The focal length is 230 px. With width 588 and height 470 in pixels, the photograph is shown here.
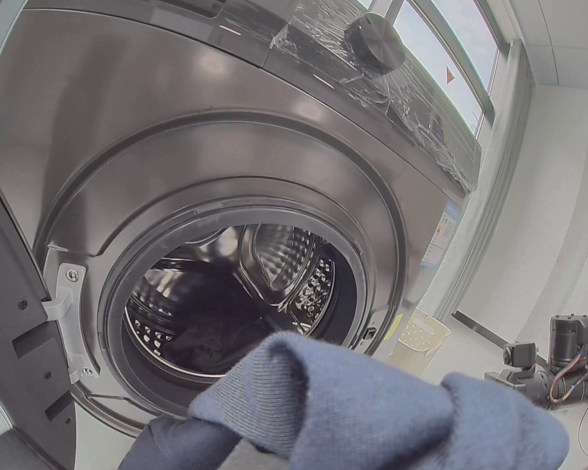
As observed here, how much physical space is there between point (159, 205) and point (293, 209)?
0.109 metres

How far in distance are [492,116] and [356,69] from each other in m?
2.209

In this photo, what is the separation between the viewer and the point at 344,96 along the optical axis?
176mm

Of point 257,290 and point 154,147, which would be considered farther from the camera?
point 257,290

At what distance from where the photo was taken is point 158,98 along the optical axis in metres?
0.131

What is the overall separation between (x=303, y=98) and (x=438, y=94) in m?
0.192

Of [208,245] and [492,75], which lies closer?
[208,245]

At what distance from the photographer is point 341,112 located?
0.182m

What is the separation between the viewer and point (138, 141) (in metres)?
0.138

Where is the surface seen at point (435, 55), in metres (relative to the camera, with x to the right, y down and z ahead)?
(0.858, -1.174, 1.063)

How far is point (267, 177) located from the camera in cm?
19.0

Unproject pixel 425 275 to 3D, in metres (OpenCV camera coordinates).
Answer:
(0.217, 0.066, 0.338)

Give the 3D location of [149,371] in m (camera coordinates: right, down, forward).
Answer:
(-0.189, 0.169, 0.239)

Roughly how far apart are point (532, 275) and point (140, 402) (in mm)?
2578

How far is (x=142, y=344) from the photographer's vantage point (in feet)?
0.850

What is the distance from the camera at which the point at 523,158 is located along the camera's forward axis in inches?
59.81

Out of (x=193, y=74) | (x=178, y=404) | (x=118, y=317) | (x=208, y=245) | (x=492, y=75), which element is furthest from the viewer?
(x=492, y=75)

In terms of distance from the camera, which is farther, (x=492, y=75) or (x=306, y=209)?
(x=492, y=75)

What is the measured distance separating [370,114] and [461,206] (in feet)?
0.832

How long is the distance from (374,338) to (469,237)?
167.5 centimetres

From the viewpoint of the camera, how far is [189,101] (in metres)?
0.140

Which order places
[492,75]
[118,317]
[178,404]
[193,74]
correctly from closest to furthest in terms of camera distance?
[193,74] < [118,317] < [178,404] < [492,75]

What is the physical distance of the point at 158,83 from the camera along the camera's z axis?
0.416ft
